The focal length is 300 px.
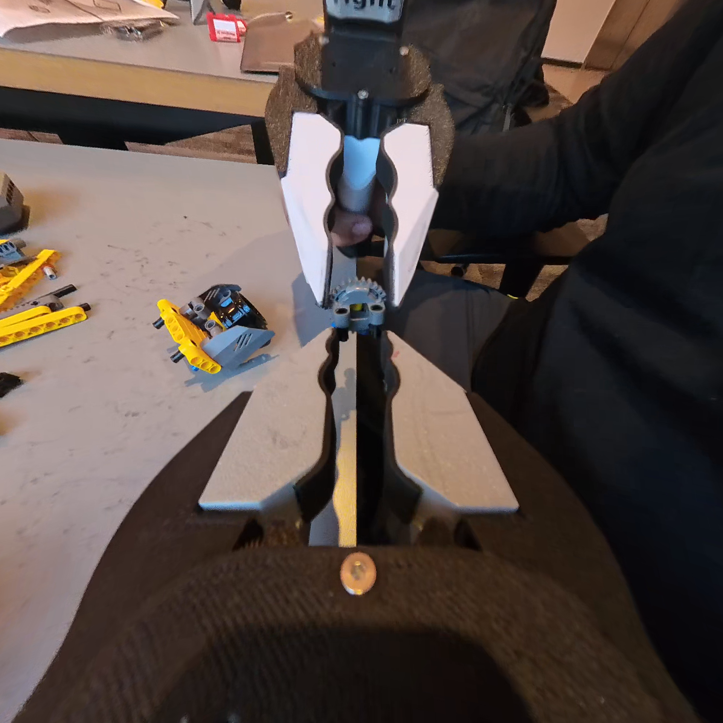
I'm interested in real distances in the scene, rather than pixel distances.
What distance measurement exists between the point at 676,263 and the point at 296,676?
251mm

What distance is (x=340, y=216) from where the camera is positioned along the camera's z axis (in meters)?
0.209

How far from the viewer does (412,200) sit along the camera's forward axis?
143 millimetres

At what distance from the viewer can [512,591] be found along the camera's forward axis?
0.156 feet

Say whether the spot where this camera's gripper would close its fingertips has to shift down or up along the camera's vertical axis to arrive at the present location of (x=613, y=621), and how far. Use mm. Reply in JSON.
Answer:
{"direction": "down", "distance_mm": 56}

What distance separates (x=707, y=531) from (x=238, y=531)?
218 millimetres

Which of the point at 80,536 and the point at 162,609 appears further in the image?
the point at 80,536

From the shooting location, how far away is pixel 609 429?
7.20 inches

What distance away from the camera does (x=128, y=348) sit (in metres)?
0.209

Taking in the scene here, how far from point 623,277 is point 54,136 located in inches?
27.92

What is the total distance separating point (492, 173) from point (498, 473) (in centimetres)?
32.6

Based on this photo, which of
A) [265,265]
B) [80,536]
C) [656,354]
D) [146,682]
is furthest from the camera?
[265,265]

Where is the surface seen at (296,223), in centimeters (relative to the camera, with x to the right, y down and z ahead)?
(-3.0, -6.4, 14.0)

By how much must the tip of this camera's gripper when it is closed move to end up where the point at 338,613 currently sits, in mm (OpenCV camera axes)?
(-3, 53, -107)

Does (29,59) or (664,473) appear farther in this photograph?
(29,59)

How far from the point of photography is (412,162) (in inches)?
5.89

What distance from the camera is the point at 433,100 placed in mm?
162

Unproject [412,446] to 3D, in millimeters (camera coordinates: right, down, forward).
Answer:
(13, 21, 77)

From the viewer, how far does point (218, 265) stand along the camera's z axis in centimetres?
26.8

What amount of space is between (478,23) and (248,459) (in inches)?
36.43

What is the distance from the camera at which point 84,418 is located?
17.9cm

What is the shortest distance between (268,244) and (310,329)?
4.55 inches

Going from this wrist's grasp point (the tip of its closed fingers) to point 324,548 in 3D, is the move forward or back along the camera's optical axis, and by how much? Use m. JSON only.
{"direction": "back", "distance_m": 0.099}

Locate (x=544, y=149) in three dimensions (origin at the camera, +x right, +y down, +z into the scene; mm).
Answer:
(181, -210, 301)

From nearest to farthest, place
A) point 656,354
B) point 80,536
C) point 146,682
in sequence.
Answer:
point 146,682 → point 80,536 → point 656,354

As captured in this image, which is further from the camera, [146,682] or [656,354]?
[656,354]

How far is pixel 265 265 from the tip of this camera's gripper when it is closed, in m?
0.166
